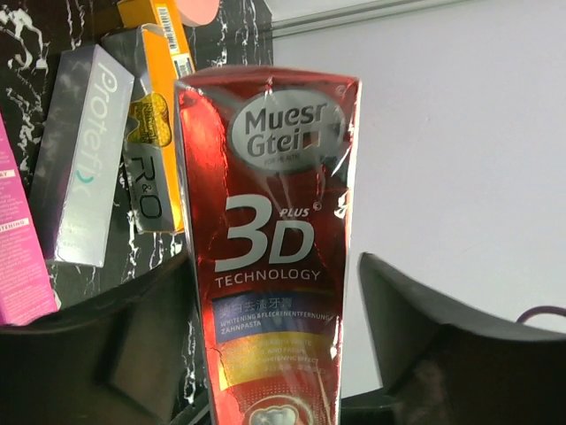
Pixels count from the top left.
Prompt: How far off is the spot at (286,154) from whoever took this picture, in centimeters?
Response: It's roughly 11 centimeters from the lens.

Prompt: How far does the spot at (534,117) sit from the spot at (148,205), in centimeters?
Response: Around 75 centimeters, point to point.

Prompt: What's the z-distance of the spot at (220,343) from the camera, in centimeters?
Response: Looks like 13 centimeters.

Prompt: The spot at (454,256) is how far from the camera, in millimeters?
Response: Somewhere near 739 millimeters.

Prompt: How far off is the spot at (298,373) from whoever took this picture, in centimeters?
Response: The camera is 14 centimeters from the spot at (298,373).

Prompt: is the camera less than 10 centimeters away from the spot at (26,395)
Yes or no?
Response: yes

